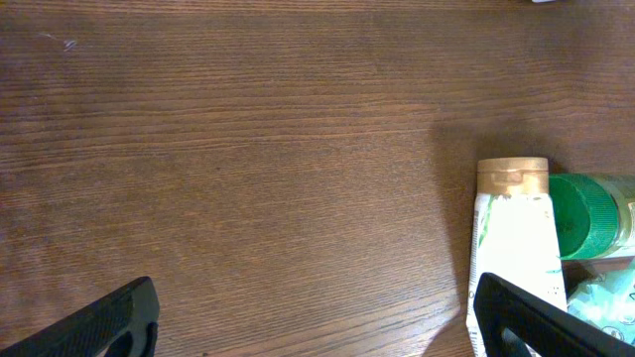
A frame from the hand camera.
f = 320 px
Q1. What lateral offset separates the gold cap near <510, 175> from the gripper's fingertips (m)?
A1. 0.142 right

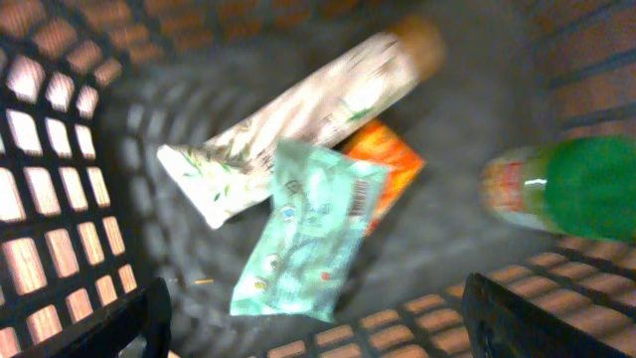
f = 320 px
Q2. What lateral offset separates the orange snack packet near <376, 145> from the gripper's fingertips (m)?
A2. 0.043 right

